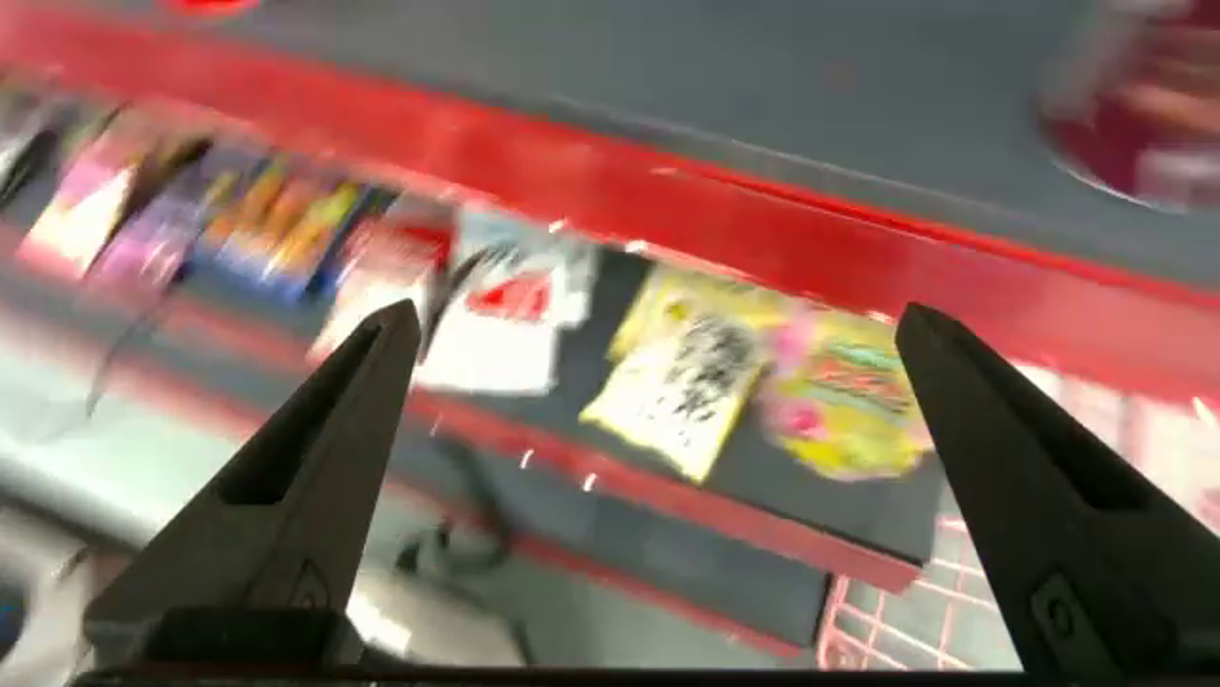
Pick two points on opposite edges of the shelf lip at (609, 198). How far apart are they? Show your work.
Real size ~ 4.0 cm
Opposite edges: (599, 239), (624, 141)
Size in pixels = sqrt((624 - 599)**2 + (239 - 141)**2) = 101 px
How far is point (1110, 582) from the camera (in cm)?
6.9
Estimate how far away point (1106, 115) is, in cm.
19.0
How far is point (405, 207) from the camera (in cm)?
74.0
